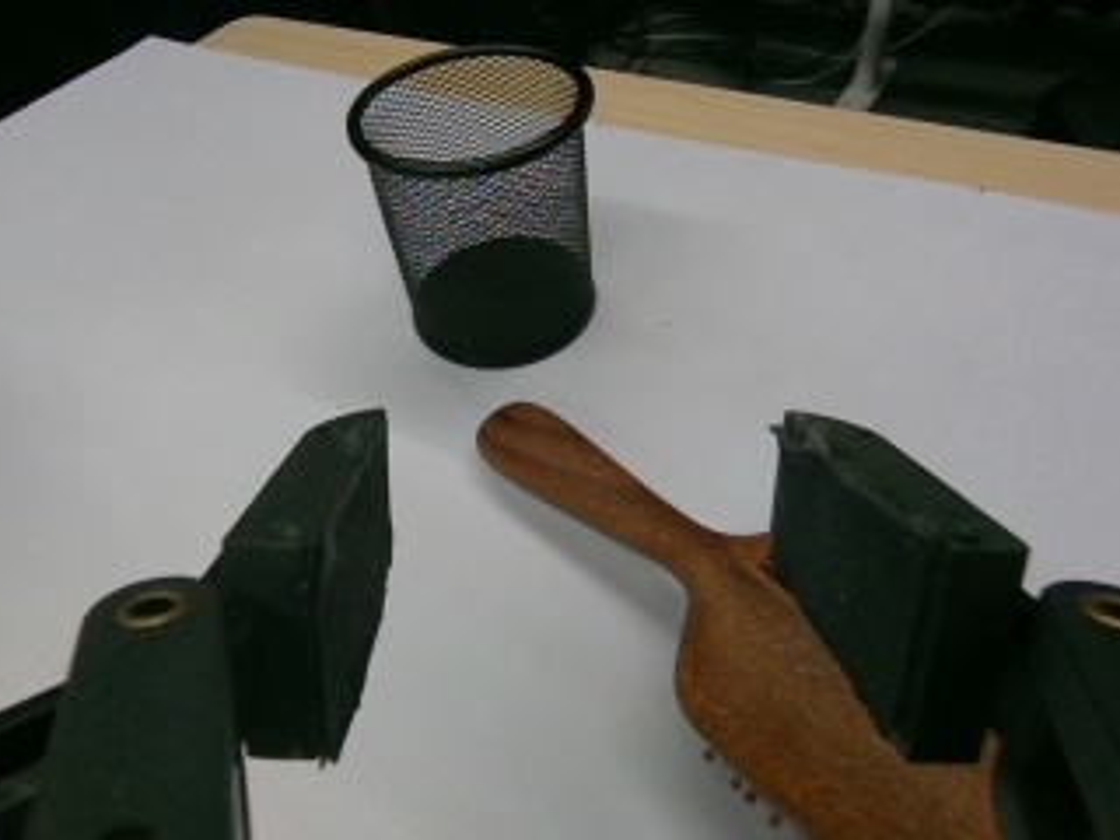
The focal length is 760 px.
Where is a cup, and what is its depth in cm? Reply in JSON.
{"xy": [470, 120], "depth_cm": 31.3}
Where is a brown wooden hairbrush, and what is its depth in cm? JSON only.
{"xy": [768, 701], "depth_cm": 18.5}
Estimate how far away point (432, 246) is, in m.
0.28
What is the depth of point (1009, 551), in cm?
6.4
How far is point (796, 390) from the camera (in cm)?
29.4
